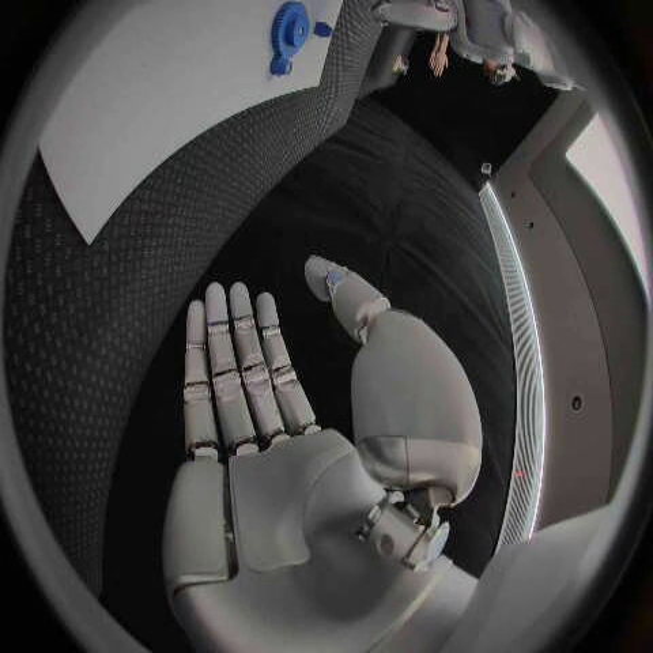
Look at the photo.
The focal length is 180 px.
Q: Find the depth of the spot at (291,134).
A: 26.5 centimeters
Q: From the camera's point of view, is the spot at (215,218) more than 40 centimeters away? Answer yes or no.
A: No
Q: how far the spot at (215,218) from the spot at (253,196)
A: 9.2 centimeters
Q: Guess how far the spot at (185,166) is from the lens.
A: 11.7 centimeters
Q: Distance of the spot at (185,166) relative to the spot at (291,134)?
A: 23.3 centimeters
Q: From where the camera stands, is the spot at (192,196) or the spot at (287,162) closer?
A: The spot at (192,196)
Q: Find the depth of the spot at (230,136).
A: 14.7 centimeters
